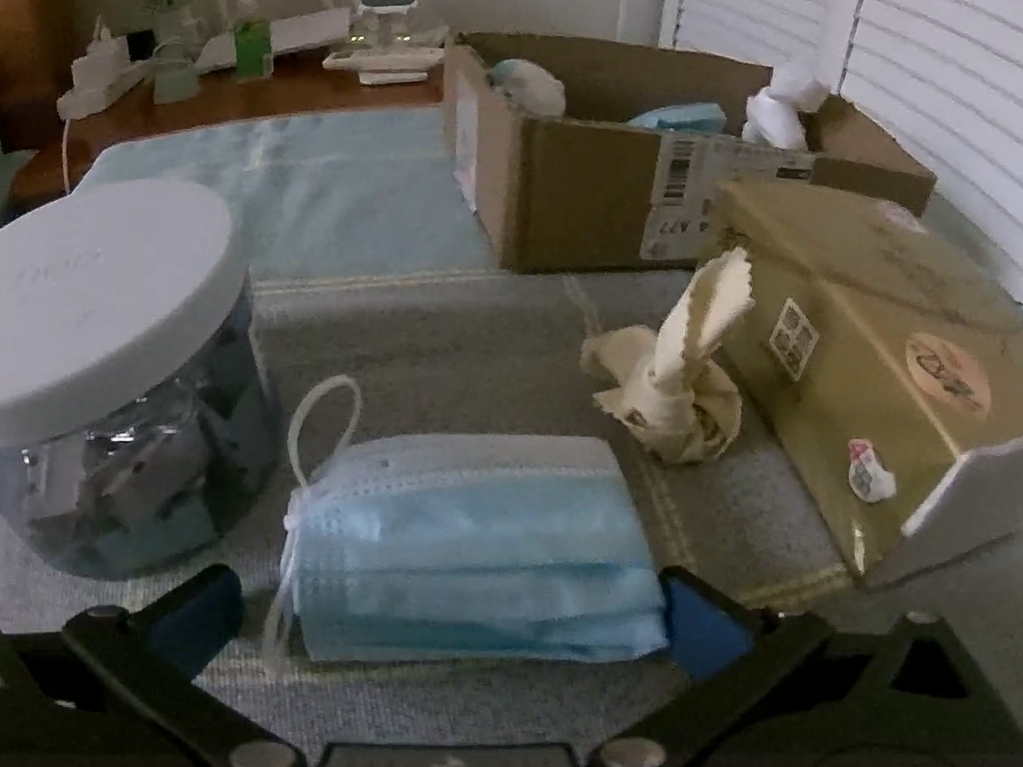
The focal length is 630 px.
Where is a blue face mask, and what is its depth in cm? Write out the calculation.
Position in the image: (423, 547)
Opposite edges: (288, 513), (648, 552)
Span in the image = √((648 − 288)² + (552 − 513)²) = 362 px
True span ≈ 8.2 cm
Distance = focal length × true span / span in the image = 630 × 8.2 / 362 = 14.3 cm
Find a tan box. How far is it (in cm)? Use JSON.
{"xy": [579, 193], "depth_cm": 22.0}
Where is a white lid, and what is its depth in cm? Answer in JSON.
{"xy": [72, 311], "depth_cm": 12.1}
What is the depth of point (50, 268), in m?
0.134
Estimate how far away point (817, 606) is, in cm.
14.6
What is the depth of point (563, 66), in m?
0.299
